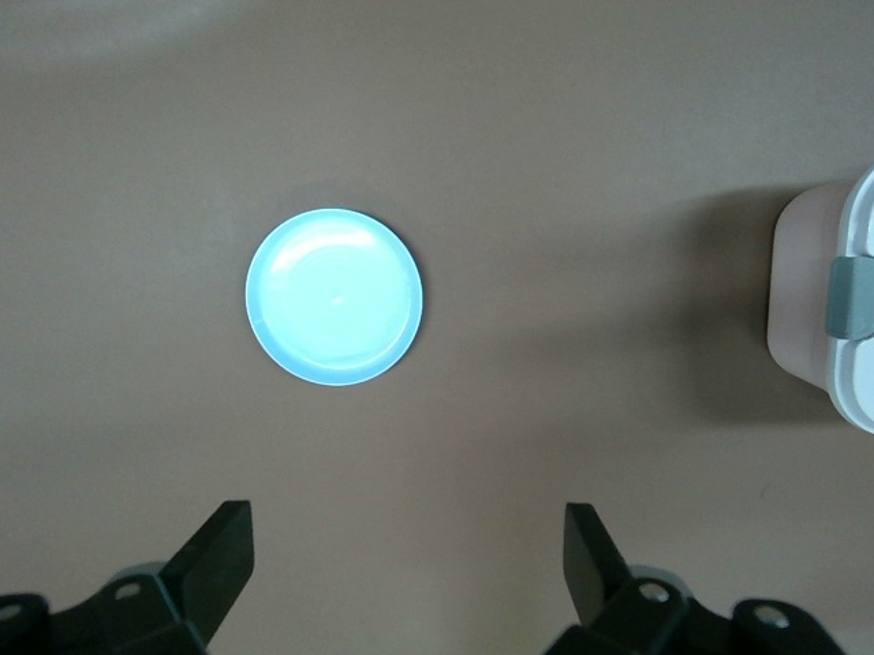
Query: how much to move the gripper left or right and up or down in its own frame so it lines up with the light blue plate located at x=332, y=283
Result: left 0.106 meters, up 0.080 meters
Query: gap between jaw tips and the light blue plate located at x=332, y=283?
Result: 0.427 meters
